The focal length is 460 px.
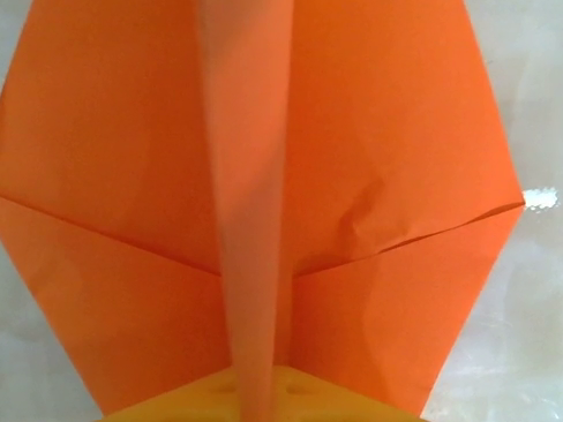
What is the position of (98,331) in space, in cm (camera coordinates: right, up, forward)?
(-3.6, -2.4, 8.7)

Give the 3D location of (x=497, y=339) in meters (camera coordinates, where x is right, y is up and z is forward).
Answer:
(0.045, -0.027, 0.096)

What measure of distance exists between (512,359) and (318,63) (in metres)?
0.073

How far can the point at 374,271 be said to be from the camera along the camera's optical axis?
91 mm

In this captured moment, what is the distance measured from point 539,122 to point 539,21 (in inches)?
0.76

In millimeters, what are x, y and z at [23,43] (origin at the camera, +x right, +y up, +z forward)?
(-47, 31, 81)

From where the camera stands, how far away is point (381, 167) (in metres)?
0.090

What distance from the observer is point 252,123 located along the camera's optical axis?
3.45 inches

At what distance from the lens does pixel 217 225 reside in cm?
8.8

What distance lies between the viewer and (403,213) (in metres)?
0.091

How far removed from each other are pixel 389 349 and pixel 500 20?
6.8 cm

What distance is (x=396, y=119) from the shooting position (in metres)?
0.089

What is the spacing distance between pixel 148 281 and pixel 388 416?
0.049 metres

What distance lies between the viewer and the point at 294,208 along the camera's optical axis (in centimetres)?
8.9

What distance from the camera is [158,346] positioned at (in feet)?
0.291

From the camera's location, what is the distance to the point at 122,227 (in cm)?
8.6

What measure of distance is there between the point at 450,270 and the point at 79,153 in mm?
77
